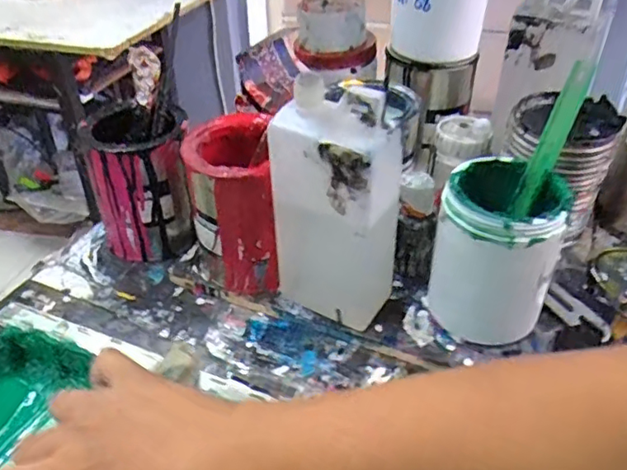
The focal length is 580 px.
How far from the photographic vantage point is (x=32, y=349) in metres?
0.510

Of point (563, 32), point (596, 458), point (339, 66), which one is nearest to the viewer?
point (596, 458)

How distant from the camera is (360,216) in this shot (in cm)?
45.4

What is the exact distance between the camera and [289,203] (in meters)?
0.490

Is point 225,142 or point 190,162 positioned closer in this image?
point 190,162

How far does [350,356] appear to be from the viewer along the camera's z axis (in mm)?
534

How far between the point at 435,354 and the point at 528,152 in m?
0.220

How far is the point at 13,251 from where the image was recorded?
2150 mm

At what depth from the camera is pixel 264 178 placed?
1.624 ft

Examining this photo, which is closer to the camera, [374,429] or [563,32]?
[374,429]

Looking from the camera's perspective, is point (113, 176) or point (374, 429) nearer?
point (374, 429)

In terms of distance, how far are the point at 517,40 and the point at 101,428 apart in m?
0.581

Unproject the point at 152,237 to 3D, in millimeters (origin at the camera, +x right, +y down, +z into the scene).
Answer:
(-174, 2, 628)

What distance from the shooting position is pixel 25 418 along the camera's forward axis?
0.488 meters

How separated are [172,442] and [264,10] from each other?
2043mm

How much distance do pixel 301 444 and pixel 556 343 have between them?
315 mm

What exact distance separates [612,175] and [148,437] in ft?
2.039

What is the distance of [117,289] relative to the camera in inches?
24.13

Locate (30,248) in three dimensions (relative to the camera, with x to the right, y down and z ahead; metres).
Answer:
(-1.045, 0.050, 2.149)

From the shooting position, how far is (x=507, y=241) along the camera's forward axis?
1.469 ft

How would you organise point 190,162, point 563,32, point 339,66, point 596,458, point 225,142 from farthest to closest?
1. point 339,66
2. point 563,32
3. point 225,142
4. point 190,162
5. point 596,458

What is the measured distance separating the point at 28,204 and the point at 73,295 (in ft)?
4.450

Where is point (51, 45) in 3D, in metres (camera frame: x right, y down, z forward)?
(-0.642, -0.464, 1.429)
